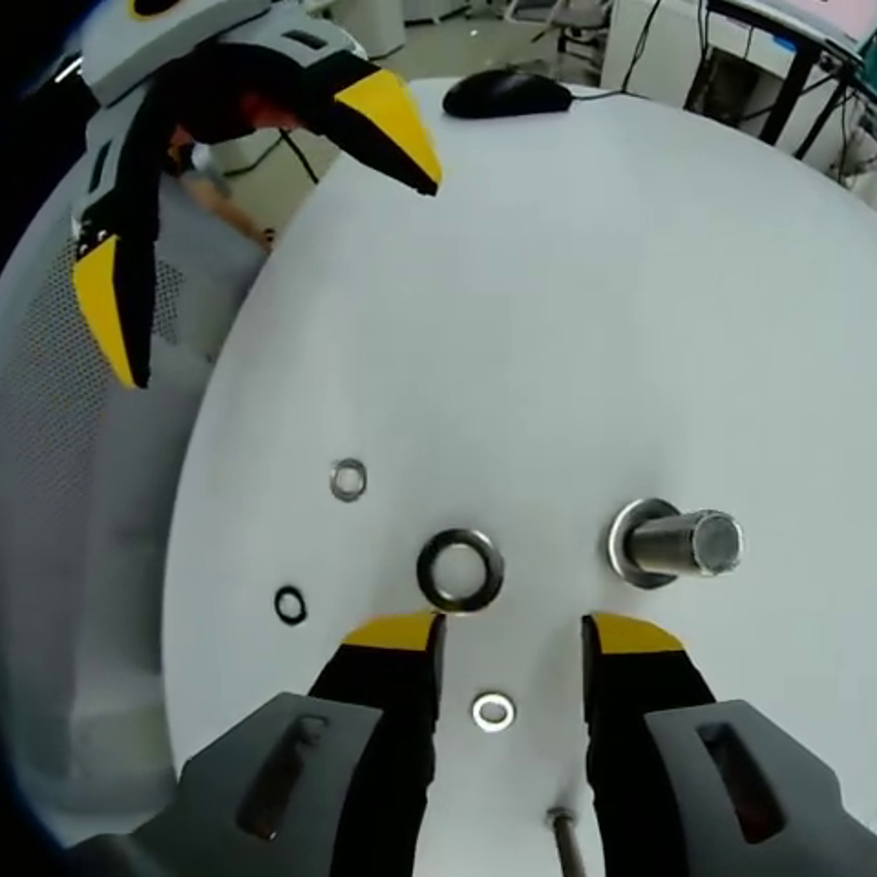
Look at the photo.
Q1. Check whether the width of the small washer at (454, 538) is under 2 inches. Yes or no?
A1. yes

